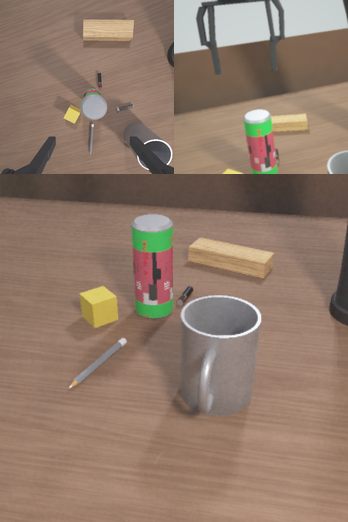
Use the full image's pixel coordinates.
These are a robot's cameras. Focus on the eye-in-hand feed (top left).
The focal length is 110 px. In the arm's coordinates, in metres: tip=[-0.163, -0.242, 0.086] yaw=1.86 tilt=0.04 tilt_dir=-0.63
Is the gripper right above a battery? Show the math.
Battery: at (99, 79)
Where the gripper would land: (90, 115)
Error right in the picture ≈ 0.029 m
Error up in the picture ≈ 0.067 m
Picture right, in the arm's axes = (cos(yaw), sin(yaw)) = (cos(1.86), sin(1.86)) = (-0.285, 0.958)
Picture up, in the arm's axes = (-sin(yaw), cos(yaw)) = (-0.958, -0.285)
Move = error right · picture right + error up · picture up = 0.029 · (-0.285, 0.958) + 0.067 · (-0.958, -0.285) = (-0.072, 0.009) m
New position = tip + move = (-0.163, -0.242) + (-0.072, 0.009) = (-0.235, -0.233) m
Length of the move = √((-0.072)² + 0.009²) = 0.073 m
Lined up (within 0.02 m)? 0.073 ≥ 0.02, so no
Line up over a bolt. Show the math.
Bolt: at (124, 107)
Where the gripper would land: (90, 115)
Error right in the picture ≈ 0.107 m
Error up in the picture ≈ -0.017 m, ignoring height (the point only appears above the landing spot because of the viewpoint)
Picture right, in the arm's axes = (cos(yaw), sin(yaw)) = (cos(1.86), sin(1.86)) = (-0.285, 0.958)
Picture up, in the arm's axes = (-sin(yaw), cos(yaw)) = (-0.958, -0.285)
Move = error right · picture right + error up · picture up = 0.107 · (-0.285, 0.958) + (-0.017) · (-0.958, -0.285) = (-0.014, 0.107) m
New position = tip + move = (-0.163, -0.242) + (-0.014, 0.107) = (-0.177, -0.135) m
Length of the move = √((-0.014)² + 0.107²) = 0.108 m
Lined up before moving (within 0.02 m)? 0.108 ≥ 0.02, so no
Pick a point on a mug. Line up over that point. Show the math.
Mug: at (146, 137)
Where the gripper would land: (90, 115)
Error right in the picture ≈ 0.137 m
Error up in the picture ≈ -0.071 m
Picture right, in the arm's axes = (cos(yaw), sin(yaw)) = (cos(1.86), sin(1.86)) = (-0.285, 0.958)
Picture up, in the arm's axes = (-sin(yaw), cos(yaw)) = (-0.958, -0.285)
Move = error right · picture right + error up · picture up = 0.137 · (-0.285, 0.958) + (-0.071) · (-0.958, -0.285) = (0.029, 0.151) m
New position = tip + move = (-0.163, -0.242) + (0.029, 0.151) = (-0.134, -0.091) m
Length of the move = √(0.029² + 0.151²) = 0.154 m
Lined up before moving (within 0.02 m)? 0.154 ≥ 0.02, so no
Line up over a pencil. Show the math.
Pencil: at (91, 137)
Where the gripper would land: (90, 115)
Error right in the picture ≈ 0.007 m
Error up in the picture ≈ -0.120 m
Picture right, in the arm's axes = (cos(yaw), sin(yaw)) = (cos(1.86), sin(1.86)) = (-0.285, 0.958)
Picture up, in the arm's axes = (-sin(yaw), cos(yaw)) = (-0.958, -0.285)
Move = error right · picture right + error up · picture up = 0.007 · (-0.285, 0.958) + (-0.120) · (-0.958, -0.285) = (0.113, 0.041) m
New position = tip + move = (-0.163, -0.242) + (0.113, 0.041) = (-0.050, -0.201) m
Length of the move = √(0.113² + 0.041²) = 0.120 m
Lined up before moving (within 0.02 m)? 0.120 ≥ 0.02, so no
